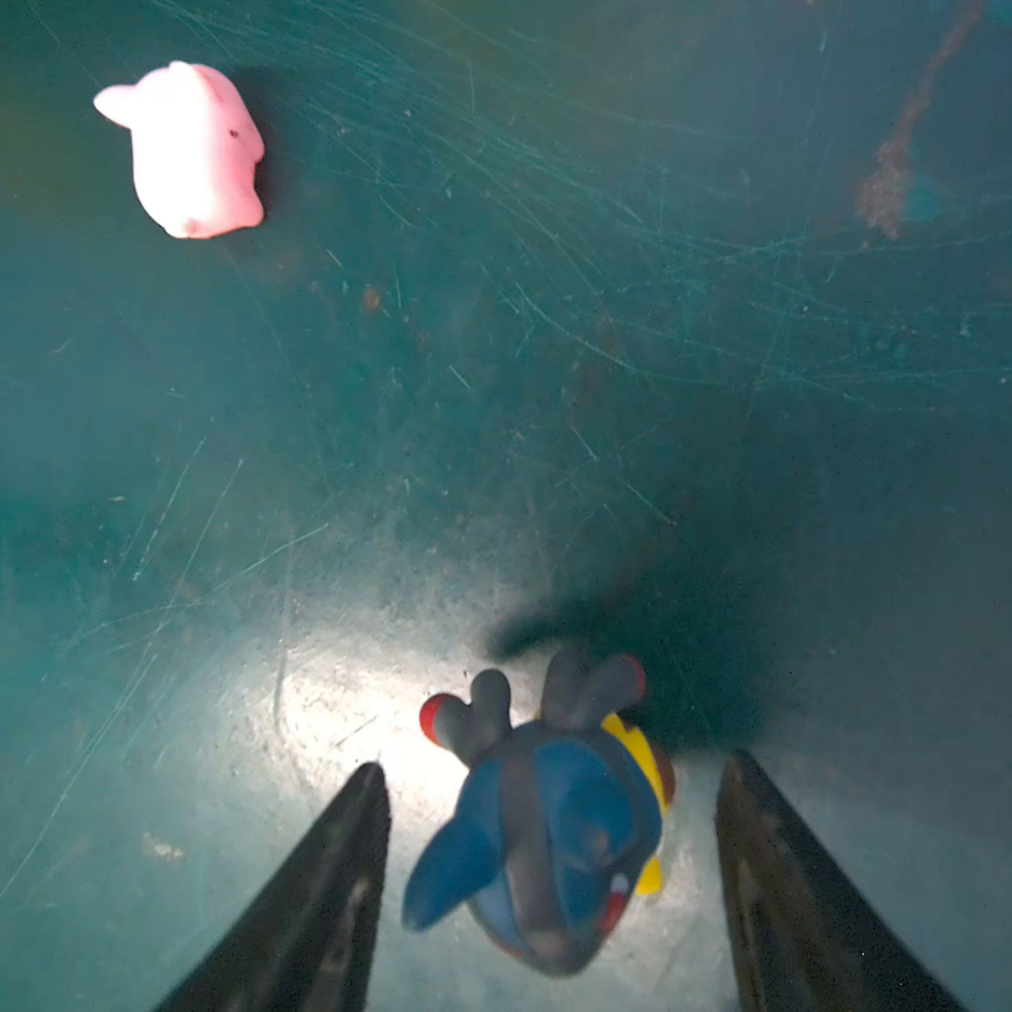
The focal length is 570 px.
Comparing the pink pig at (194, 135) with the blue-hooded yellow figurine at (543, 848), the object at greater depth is the pink pig.
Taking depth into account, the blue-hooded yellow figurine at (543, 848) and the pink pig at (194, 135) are 17.7 cm apart.
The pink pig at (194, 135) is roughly 3.5 cm across.
